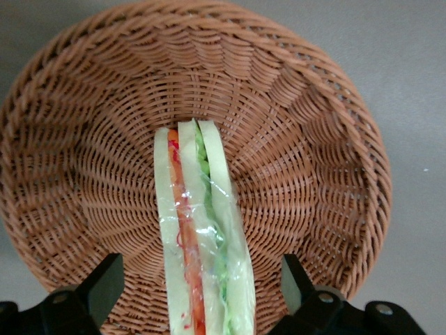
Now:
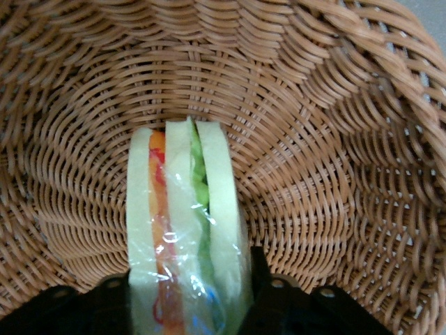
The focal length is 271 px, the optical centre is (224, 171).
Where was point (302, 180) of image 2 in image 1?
[275, 159]
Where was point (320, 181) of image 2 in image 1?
[289, 160]
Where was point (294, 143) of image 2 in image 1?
[267, 133]
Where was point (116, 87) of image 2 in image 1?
[142, 102]
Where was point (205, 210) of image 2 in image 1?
[207, 176]
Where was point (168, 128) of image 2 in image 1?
[179, 126]
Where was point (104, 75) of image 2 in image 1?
[133, 94]
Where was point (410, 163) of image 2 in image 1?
[340, 138]
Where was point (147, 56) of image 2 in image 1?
[163, 80]
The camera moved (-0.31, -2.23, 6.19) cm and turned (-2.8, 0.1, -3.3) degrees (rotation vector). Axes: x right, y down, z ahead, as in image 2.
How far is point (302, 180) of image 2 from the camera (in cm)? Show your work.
Match in image 1: (275, 159)
Lens distortion: small
Corrected for the turn = (275, 159) rotated by (2.8, -0.1, 3.3) degrees = (276, 149)
Shift in y = 149 - 180 = -31 px
Pixels from centre = 149 - 171 = -22 px
Depth = (focal length * move down - pixels from centre * move ahead) / shift = (271 * (-2.23) - (-22) * 6.19) / (-31) = (-604.33 - (-136.18)) / (-31) = -468.15 / (-31) = 15.1 cm
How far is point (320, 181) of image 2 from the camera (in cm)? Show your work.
Match in image 1: (289, 160)
Lens distortion: small
Corrected for the turn = (289, 160) rotated by (2.8, -0.1, 3.3) degrees = (290, 150)
Shift in y = 150 - 181 = -31 px
Pixels from centre = 150 - 171 = -21 px
Depth = (focal length * move down - pixels from centre * move ahead) / shift = (271 * (-2.23) - (-21) * 6.19) / (-31) = (-604.33 - (-129.99)) / (-31) = -474.34 / (-31) = 15.3 cm
